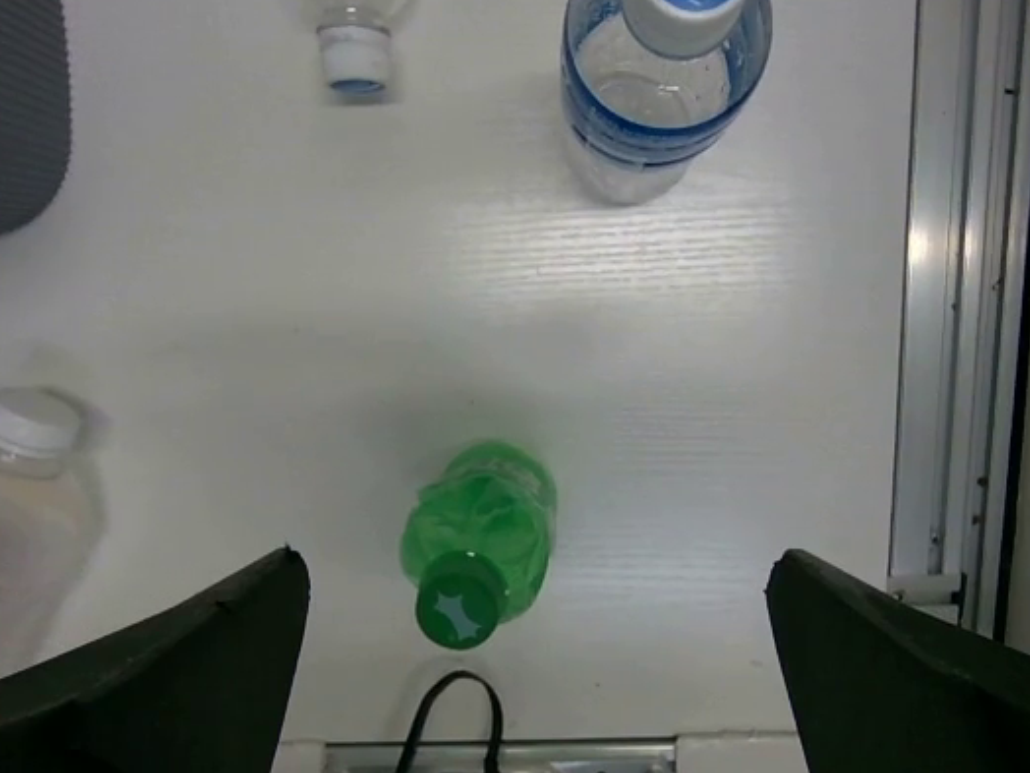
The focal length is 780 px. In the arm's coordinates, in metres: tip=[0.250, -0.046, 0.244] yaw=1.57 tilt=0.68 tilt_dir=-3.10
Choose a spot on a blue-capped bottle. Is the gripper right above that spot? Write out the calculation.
Blue-capped bottle: pixel (665, 48)
Where the gripper would land: (561, 405)
Offset right in the image ≈ 0.031 m
Offset up in the image ≈ 0.114 m
Image right, in the arm's axes = (cos(yaw), sin(yaw)) = (cos(1.57), sin(1.57)) = (0.001, 1.000)
Image up, in the arm's axes = (-sin(yaw), cos(yaw)) = (-1.000, 0.001)
Move = offset right · image right + offset up · image up = 0.031 · (0.001, 1.000) + 0.114 · (-1.000, 0.001) = (-0.114, 0.031) m
New position = tip + move = (0.250, -0.046) + (-0.114, 0.031) = (0.136, -0.015) m
Length of the move = √((-0.114)² + 0.031²) = 0.118 m
Lined up (within 0.02 m)? 0.118 ≥ 0.02, so no
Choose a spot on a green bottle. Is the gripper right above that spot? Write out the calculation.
Green bottle: pixel (478, 541)
Where the gripper would land: (561, 405)
Offset right in the image ≈ -0.028 m
Offset up in the image ≈ -0.035 m
Image right, in the arm's axes = (cos(yaw), sin(yaw)) = (cos(1.57), sin(1.57)) = (0.001, 1.000)
Image up, in the arm's axes = (-sin(yaw), cos(yaw)) = (-1.000, 0.001)
Move = offset right · image right + offset up · image up = -0.028 · (0.001, 1.000) + (-0.035) · (-1.000, 0.001) = (0.035, -0.028) m
New position = tip + move = (0.250, -0.046) + (0.035, -0.028) = (0.285, -0.074) m
Length of the move = √(0.035² + (-0.028)²) = 0.045 m
Lined up (within 0.02 m)? 0.045 ≥ 0.02, so no
